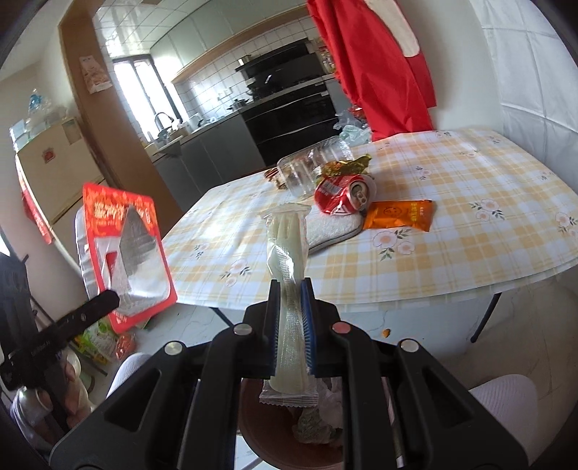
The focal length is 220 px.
- pixel (244, 121) distance to camera: 2.07 m
- camera depth of pixel (276, 127): 2.06 m
- distance from pixel (196, 124) to pixel (461, 239): 2.96 m
- pixel (349, 106) range from camera: 1.72 m
